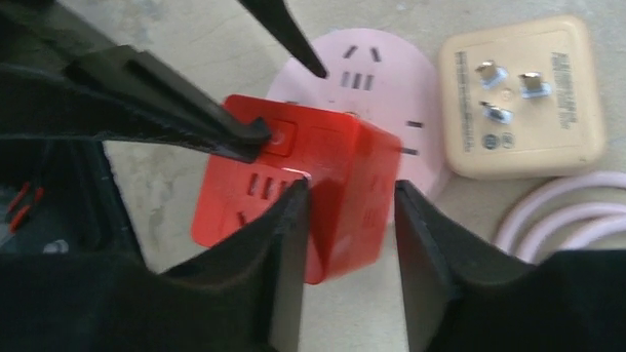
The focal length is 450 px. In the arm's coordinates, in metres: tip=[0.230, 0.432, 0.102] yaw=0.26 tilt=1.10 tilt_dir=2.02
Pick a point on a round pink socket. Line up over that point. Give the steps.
Round pink socket: pixel (379, 86)
Going straight down, the gripper lands at: (360, 193)
Offset right in the picture ≈ -0.008 m (as if seen from straight overhead; perspective puts the point's pixel right of the landing spot)
Offset up in the picture ≈ 0.054 m
Picture right, in the arm's axes = (cos(yaw), sin(yaw)) = (cos(0.26), sin(0.26)) = (0.966, 0.257)
Picture up, in the arm's axes = (-sin(yaw), cos(yaw)) = (-0.257, 0.966)
Move = offset right * picture right + offset up * picture up = -0.008 * (0.966, 0.257) + 0.054 * (-0.257, 0.966) = (-0.022, 0.050) m
Goal = tip + move = (0.230, 0.432) + (-0.022, 0.050) = (0.208, 0.482) m
Length of the move = sqrt((-0.022)^2 + 0.050^2) = 0.055 m
Lined up before the move (within 0.02 m)? 0.055 >= 0.02, so no
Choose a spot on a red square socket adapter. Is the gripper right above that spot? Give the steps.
Red square socket adapter: pixel (327, 148)
Going straight down, the gripper lands at: (360, 193)
Offset right in the picture ≈ -0.009 m
Offset up in the picture ≈ 0.015 m
Picture right, in the arm's axes = (cos(yaw), sin(yaw)) = (cos(0.26), sin(0.26)) = (0.966, 0.257)
Picture up, in the arm's axes = (-sin(yaw), cos(yaw)) = (-0.257, 0.966)
Move = offset right * picture right + offset up * picture up = -0.009 * (0.966, 0.257) + 0.015 * (-0.257, 0.966) = (-0.013, 0.012) m
Goal = tip + move = (0.230, 0.432) + (-0.013, 0.012) = (0.217, 0.444) m
Length of the move = sqrt((-0.013)^2 + 0.012^2) = 0.018 m
Lined up (within 0.02 m)? 0.018 < 0.02, so yes
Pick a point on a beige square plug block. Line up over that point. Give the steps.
Beige square plug block: pixel (540, 138)
Going straight down, the gripper lands at: (360, 193)
Offset right in the picture ≈ 0.061 m
Offset up in the picture ≈ 0.019 m
Picture right, in the arm's axes = (cos(yaw), sin(yaw)) = (cos(0.26), sin(0.26)) = (0.966, 0.257)
Picture up, in the arm's axes = (-sin(yaw), cos(yaw)) = (-0.257, 0.966)
Move = offset right * picture right + offset up * picture up = 0.061 * (0.966, 0.257) + 0.019 * (-0.257, 0.966) = (0.054, 0.034) m
Goal = tip + move = (0.230, 0.432) + (0.054, 0.034) = (0.284, 0.466) m
Length of the move = sqrt(0.054^2 + 0.034^2) = 0.064 m
Lined up before the move (within 0.02 m)? 0.064 >= 0.02, so no
